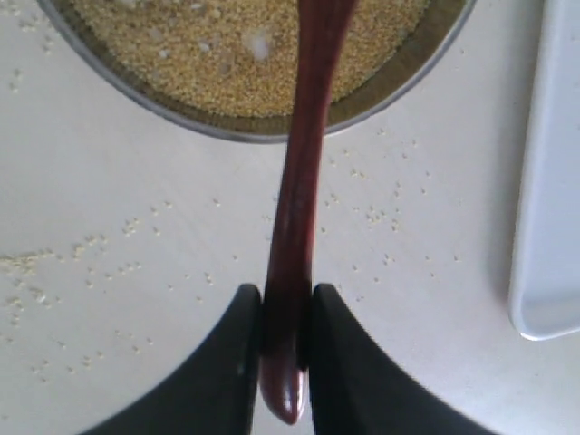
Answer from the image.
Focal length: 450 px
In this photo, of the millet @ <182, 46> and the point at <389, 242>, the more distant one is the point at <389, 242>.
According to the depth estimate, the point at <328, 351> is 9 cm from the camera.
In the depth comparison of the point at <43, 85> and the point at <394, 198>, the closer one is the point at <43, 85>.
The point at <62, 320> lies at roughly 21 cm from the camera.
